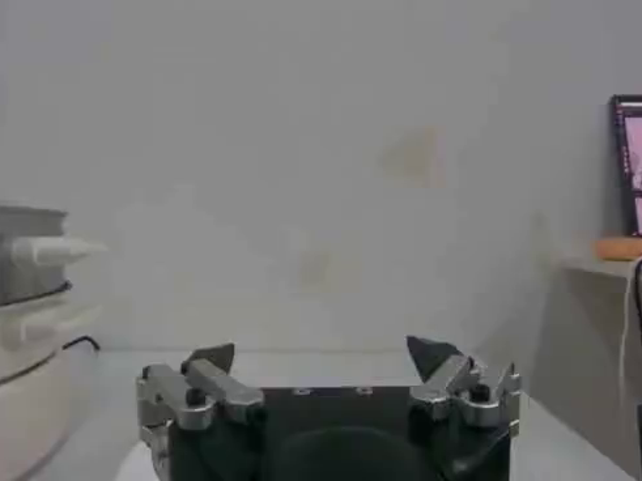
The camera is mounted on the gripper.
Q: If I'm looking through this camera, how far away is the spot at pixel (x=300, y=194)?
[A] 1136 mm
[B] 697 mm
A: B
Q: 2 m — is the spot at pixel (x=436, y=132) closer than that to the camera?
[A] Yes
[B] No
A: A
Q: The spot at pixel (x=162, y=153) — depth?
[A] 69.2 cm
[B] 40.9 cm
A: A
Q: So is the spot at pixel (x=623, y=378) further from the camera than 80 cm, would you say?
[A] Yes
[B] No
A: B
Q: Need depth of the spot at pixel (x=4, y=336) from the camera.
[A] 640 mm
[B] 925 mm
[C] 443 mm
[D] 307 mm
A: D
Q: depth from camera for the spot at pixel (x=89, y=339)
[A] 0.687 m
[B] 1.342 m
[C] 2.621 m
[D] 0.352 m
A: A
